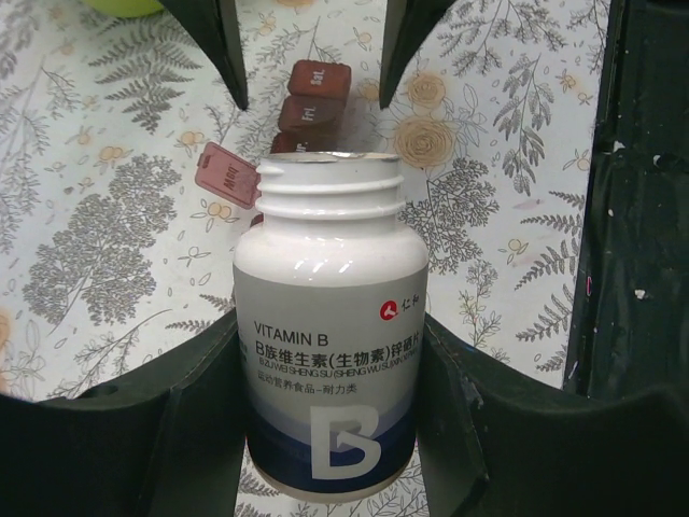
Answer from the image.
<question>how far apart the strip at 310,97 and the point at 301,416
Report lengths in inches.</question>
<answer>Roughly 8.9 inches in a straight line.</answer>
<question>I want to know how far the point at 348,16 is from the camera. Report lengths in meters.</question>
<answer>Its depth is about 0.319 meters.</answer>
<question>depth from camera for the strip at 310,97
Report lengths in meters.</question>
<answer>It's about 0.273 meters away.</answer>
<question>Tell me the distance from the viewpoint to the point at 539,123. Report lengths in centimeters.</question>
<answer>Somewhere near 28.0 centimeters.</answer>
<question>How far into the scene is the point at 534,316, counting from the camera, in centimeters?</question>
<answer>Around 24.4 centimeters.</answer>
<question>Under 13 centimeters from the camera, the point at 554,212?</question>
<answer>no</answer>
